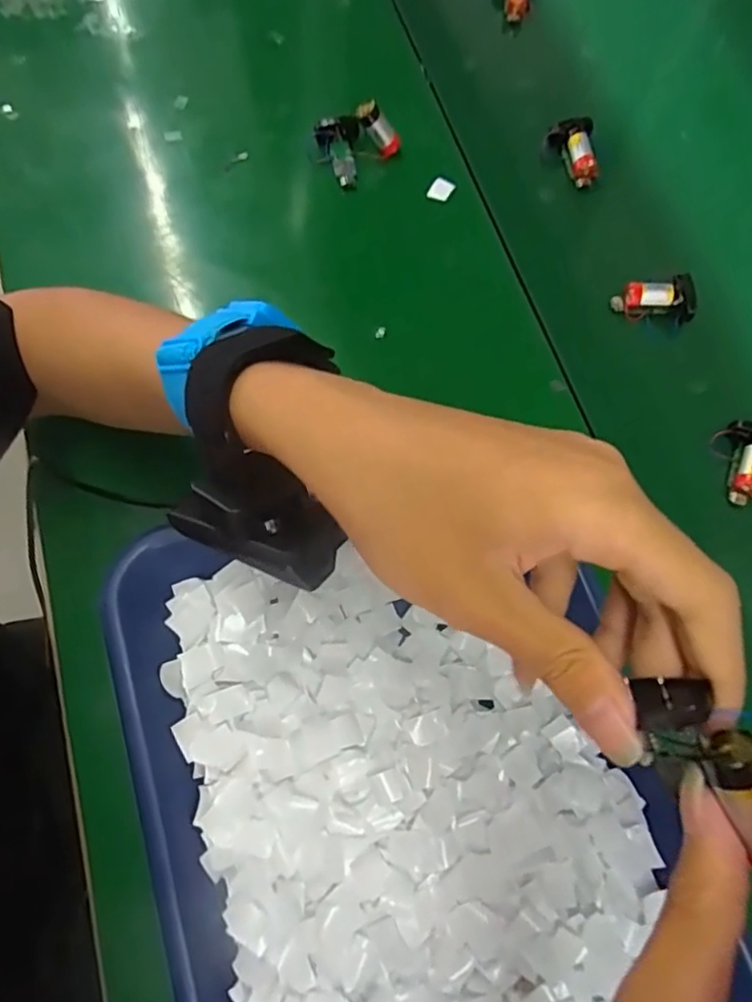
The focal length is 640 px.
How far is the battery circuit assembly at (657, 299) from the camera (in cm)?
43.7
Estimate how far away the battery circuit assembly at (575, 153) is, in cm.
47.5
